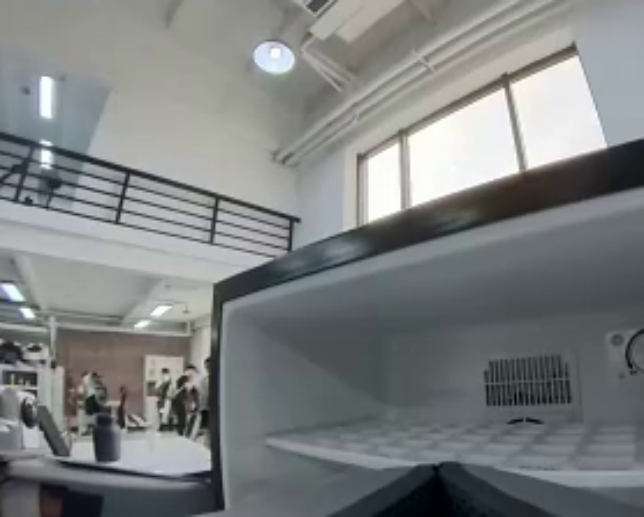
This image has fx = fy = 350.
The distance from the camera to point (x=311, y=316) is 29.6 centimetres.
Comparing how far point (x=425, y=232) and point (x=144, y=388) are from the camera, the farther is point (x=144, y=388).
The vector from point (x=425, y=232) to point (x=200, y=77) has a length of 607.1 centimetres.
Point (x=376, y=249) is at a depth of 18.6 centimetres.
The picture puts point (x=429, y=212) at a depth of 16.4 centimetres.
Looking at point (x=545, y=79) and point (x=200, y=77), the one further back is point (x=200, y=77).
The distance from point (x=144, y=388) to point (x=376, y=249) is 693.9 centimetres.
